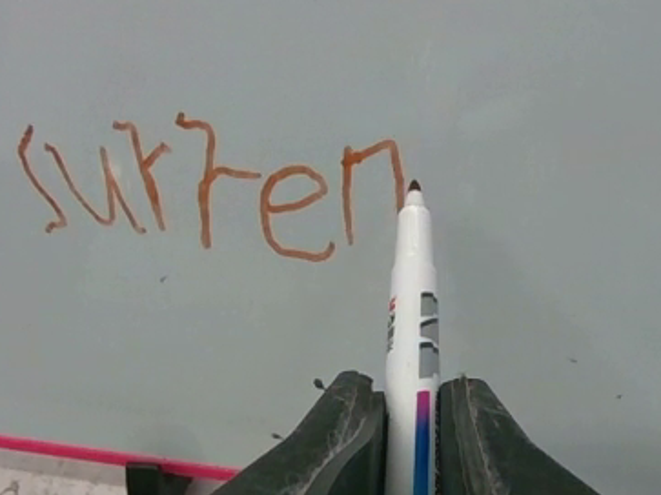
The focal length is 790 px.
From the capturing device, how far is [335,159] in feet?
0.747

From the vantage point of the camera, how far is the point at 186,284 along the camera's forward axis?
26.6cm

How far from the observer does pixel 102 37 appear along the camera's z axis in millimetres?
235

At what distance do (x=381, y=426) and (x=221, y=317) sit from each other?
154 millimetres

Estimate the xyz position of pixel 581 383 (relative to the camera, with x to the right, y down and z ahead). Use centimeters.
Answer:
(7.7, 4.1, 23.3)

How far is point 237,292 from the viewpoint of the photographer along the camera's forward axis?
261 millimetres

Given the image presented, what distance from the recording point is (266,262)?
0.252 m

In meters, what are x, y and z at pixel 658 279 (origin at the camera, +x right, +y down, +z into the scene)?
(0.091, 0.009, 0.210)

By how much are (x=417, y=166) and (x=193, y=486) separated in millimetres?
174

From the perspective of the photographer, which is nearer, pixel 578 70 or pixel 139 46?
pixel 578 70

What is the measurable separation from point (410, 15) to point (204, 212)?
0.090 meters

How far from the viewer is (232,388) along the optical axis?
28.1 cm

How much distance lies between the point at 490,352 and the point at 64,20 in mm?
157

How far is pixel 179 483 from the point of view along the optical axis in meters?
0.316

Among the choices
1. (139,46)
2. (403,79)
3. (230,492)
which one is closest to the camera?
(230,492)

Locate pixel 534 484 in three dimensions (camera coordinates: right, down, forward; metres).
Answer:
(0.023, 0.026, 0.085)

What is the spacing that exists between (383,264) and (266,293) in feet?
0.139

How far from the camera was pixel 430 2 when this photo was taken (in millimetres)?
200

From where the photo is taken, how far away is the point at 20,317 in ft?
0.977

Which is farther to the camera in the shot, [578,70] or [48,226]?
[48,226]

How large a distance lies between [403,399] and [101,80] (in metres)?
0.152

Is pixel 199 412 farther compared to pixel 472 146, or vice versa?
pixel 199 412

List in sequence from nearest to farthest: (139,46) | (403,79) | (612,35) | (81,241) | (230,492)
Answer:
(230,492)
(612,35)
(403,79)
(139,46)
(81,241)
